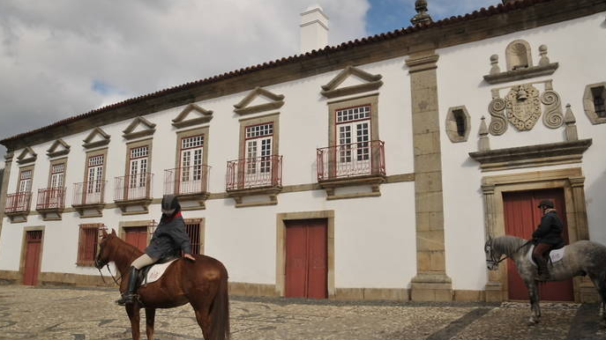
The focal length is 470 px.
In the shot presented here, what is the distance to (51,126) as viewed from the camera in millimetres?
17436

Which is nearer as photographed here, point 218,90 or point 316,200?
point 316,200

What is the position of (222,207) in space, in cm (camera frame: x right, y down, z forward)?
(-208, 97, 1230)

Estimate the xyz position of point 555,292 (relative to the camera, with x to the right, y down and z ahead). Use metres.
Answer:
(4.45, 2.17, 8.31)

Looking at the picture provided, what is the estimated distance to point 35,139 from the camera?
18.5m

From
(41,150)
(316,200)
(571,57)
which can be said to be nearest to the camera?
(571,57)

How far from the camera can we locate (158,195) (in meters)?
13.7

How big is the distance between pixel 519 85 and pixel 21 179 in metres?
18.3

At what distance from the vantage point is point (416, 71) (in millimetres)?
10050

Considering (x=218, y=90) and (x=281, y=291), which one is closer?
(x=281, y=291)

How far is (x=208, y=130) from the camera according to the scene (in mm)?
13053

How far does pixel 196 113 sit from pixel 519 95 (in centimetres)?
849

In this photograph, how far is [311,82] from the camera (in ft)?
37.7

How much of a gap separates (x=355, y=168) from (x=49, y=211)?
1199 cm

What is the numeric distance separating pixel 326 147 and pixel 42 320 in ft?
21.1

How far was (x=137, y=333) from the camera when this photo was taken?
4.97m

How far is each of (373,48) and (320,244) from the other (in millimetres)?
4618

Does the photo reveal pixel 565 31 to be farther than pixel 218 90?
No

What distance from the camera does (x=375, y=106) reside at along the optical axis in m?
10.4

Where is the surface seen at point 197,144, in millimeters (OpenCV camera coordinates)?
(-2971, -708, 13297)

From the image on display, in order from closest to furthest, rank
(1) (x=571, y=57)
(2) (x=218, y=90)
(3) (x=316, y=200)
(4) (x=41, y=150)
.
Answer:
(1) (x=571, y=57)
(3) (x=316, y=200)
(2) (x=218, y=90)
(4) (x=41, y=150)

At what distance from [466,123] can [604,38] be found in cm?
278

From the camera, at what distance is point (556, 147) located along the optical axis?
27.5 feet
